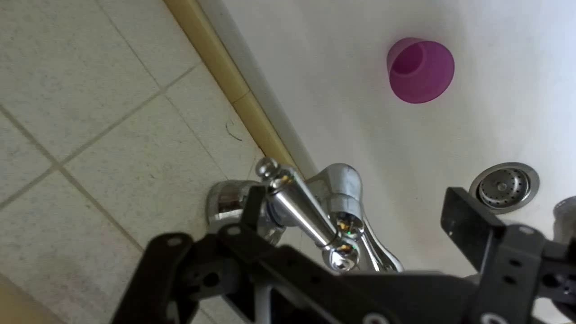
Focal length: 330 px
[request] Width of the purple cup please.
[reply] 0.079 m
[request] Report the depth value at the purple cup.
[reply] 0.397 m
